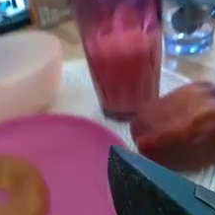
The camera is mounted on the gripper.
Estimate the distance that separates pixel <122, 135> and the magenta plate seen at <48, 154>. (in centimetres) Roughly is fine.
distance from pixel <122, 135> to the magenta plate seen at <48, 154> is roughly 8 centimeters
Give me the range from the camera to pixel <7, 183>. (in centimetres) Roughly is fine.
The depth of pixel <7, 183> is 27 centimeters.
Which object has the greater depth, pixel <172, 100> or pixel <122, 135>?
Out of pixel <172, 100> and pixel <122, 135>, the one further from the camera is pixel <122, 135>.
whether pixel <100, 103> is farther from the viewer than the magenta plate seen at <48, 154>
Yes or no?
yes
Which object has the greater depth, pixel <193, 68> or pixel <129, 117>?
In this photo, of pixel <193, 68> and pixel <129, 117>, the more distant one is pixel <193, 68>.
